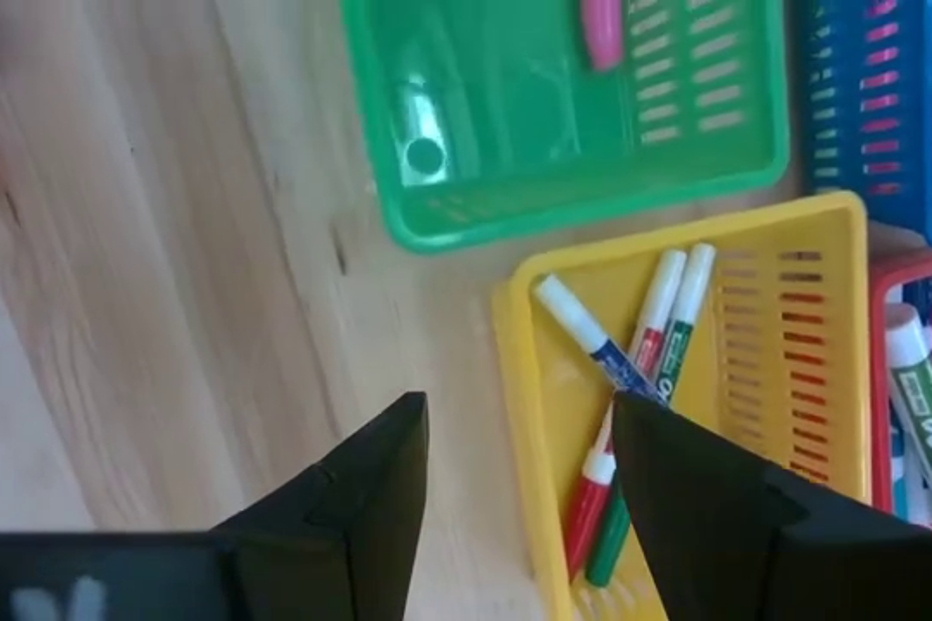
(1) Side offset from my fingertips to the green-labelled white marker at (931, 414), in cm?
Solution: About 17.0 cm right, I think.
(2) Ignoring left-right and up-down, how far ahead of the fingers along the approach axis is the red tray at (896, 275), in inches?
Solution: About 2.7 in along the axis.
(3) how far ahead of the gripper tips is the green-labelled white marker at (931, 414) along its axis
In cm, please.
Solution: Still 9.3 cm.
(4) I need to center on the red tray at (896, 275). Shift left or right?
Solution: Going by the photo, right.
